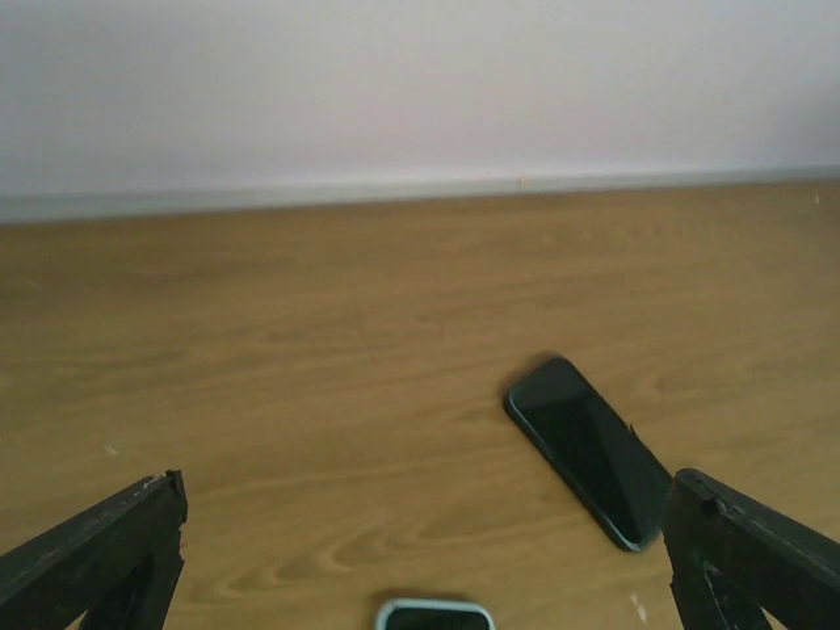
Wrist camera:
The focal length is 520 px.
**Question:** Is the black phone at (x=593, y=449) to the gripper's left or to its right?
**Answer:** Right.

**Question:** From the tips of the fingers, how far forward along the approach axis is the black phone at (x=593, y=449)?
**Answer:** Approx. 24.7 centimetres.

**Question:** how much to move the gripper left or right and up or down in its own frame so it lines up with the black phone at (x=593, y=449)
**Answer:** 13.6 centimetres to the right / 19.1 centimetres down.

